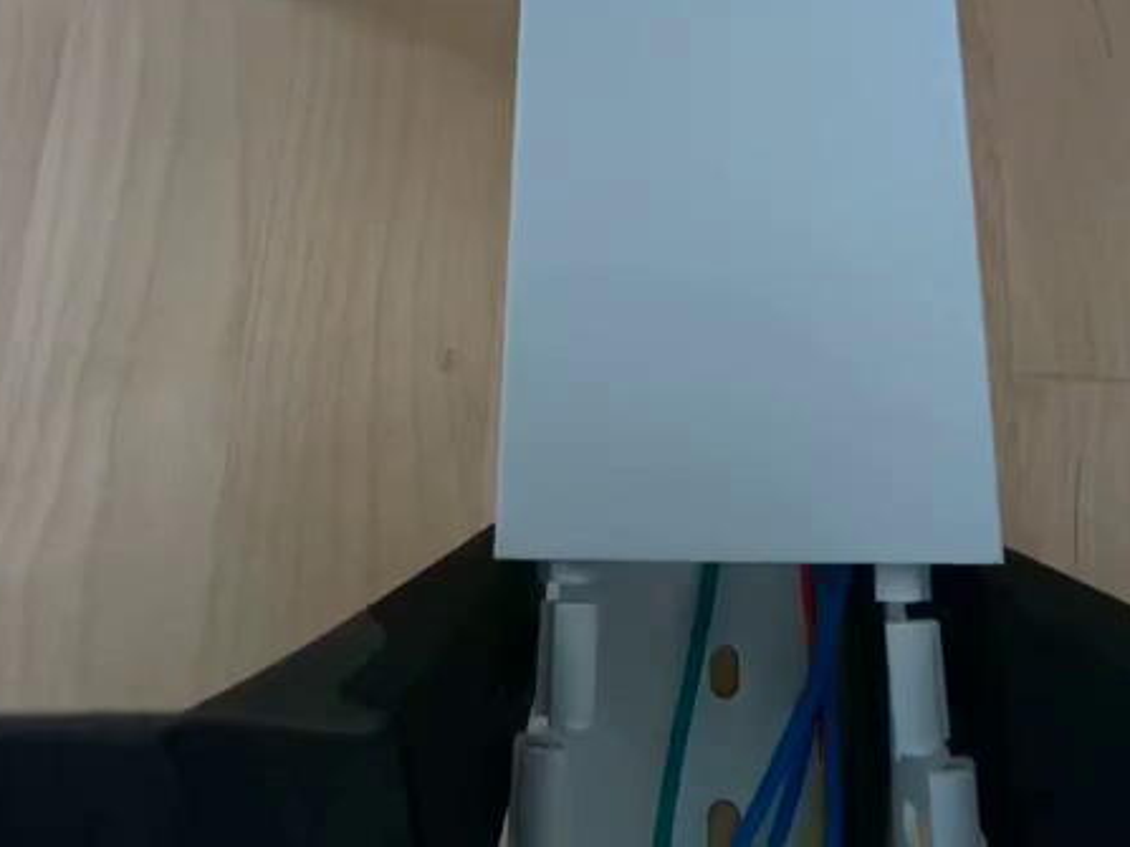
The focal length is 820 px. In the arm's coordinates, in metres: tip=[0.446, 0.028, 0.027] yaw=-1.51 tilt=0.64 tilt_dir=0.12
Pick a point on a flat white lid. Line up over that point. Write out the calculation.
Flat white lid: at (724, 238)
Where the gripper would land: (732, 543)
Offset right in the image ≈ -0.001 m
Offset up in the image ≈ 0.027 m
Image right, in the arm's axes = (cos(yaw), sin(yaw)) = (cos(-1.51), sin(-1.51)) = (0.061, -0.998)
Image up, in the arm's axes = (-sin(yaw), cos(yaw)) = (0.998, 0.061)
Move = offset right * image right + offset up * image up = -0.001 * (0.061, -0.998) + 0.027 * (0.998, 0.061) = (0.027, 0.003) m
Target = tip + move = (0.446, 0.028) + (0.027, 0.003) = (0.473, 0.031) m
Length of the move = sqrt(0.027^2 + 0.003^2) = 0.027 m
Lined up to begin with (within 0.02 m)? 0.027 >= 0.02, so no
